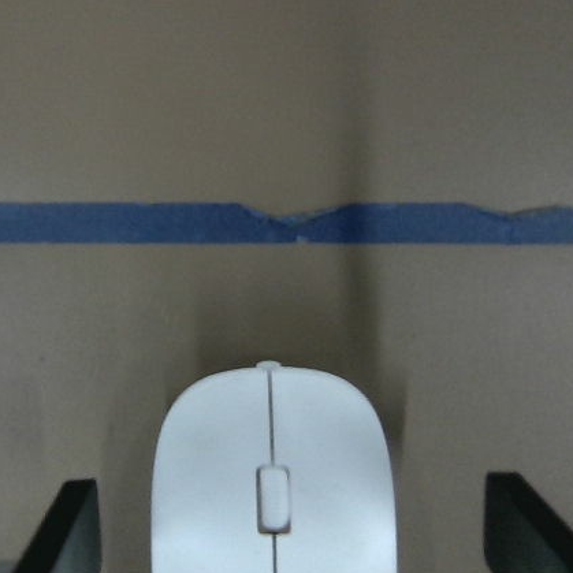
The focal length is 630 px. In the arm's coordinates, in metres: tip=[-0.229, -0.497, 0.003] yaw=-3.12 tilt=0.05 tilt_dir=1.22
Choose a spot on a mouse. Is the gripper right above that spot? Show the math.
Mouse: at (272, 497)
Going straight down, the gripper lands at: (289, 494)
Offset right in the picture ≈ -0.005 m
Offset up in the picture ≈ 0.007 m
Picture right, in the arm's axes = (cos(yaw), sin(yaw)) = (cos(-3.12), sin(-3.12)) = (-1.000, -0.022)
Picture up, in the arm's axes = (-sin(yaw), cos(yaw)) = (0.022, -1.000)
Move = offset right · picture right + offset up · picture up = -0.005 · (-1.000, -0.022) + 0.007 · (0.022, -1.000) = (0.005, -0.007) m
Target = tip + move = (-0.229, -0.497) + (0.005, -0.007) = (-0.224, -0.504) m
Length of the move = √(0.005² + (-0.007)²) = 0.009 m
Lined up (within 0.02 m)? 0.009 < 0.02, so yes
